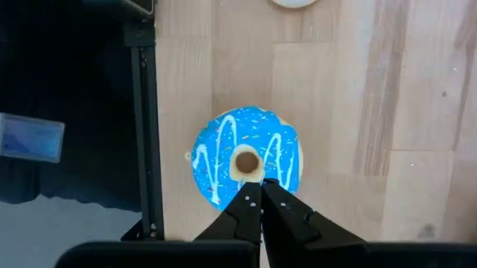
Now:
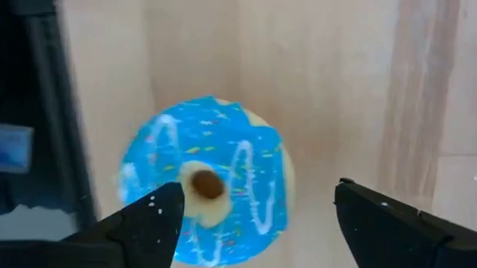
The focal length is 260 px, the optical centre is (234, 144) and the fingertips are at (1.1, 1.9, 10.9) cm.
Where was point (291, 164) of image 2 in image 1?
[301, 150]
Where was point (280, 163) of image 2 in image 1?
[297, 148]
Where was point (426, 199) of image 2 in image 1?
[383, 178]
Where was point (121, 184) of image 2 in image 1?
[195, 158]
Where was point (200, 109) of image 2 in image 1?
[251, 113]
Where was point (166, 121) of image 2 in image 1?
[229, 119]
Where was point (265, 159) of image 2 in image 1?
[288, 145]
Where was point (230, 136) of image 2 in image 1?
[268, 130]
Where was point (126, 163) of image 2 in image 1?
[200, 144]
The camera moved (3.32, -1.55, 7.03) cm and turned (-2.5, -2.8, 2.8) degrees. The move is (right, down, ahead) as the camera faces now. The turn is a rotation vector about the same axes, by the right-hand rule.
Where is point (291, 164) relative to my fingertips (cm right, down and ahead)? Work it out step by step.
Match in image 1: (301, 150)
Lens distortion: small
Corrected for the turn = (301, 150) rotated by (2.5, 2.8, -2.8) degrees = (315, 135)
Shift in y = 135 - 164 = -29 px
Pixels from centre = 135 - 144 = -9 px
Depth = (focal length * move down - pixels from centre * move ahead) / shift = (260 * (-1.55) - (-9) * 7.03) / (-29) = (-403 - (-63.27)) / (-29) = -339.73 / (-29) = 11.7 cm
Right of the camera = (x - centre x) * depth / focal length = (291 - 234) * 11.7 / 260 = 2.6 cm
Down from the camera = (y - centre y) * depth / focal length = (164 - 144) * 11.7 / 260 = 0.9 cm
From the fingertips = (right, down, depth) - fingertips = (2.6, 0.9, 11.7) - (1.1, 1.9, 10.9) = (1.5, -1.0, 0.8) cm
If I closed now, would that point be between the fingertips? maybe
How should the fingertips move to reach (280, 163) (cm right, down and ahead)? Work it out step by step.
Match in image 1: (297, 148)
Lens distortion: small
Corrected for the turn = (297, 148) rotated by (2.5, 2.8, -2.8) degrees = (311, 133)
Shift in x = 311 - 280 = 31 px
Pixels from centre = 311 - 234 = 77 px
Depth = (focal length * move right - pixels from centre * move ahead) / shift = (260 * 3.32 - 77 * 7.03) / 31 = (863.2 - 541.31) / 31 = 321.89 / 31 = 10.4 cm
Right of the camera = (x - centre x) * depth / focal length = (280 - 234) * 10.4 / 260 = 1.8 cm
Down from the camera = (y - centre y) * depth / focal length = (163 - 144) * 10.4 / 260 = 0.8 cm
From the fingertips = (right, down, depth) - fingertips = (1.8, 0.8, 10.4) - (1.1, 1.9, 10.9) = (0.7, -1.1, -0.5) cm
If I closed now, would that point be between the fingertips? maybe
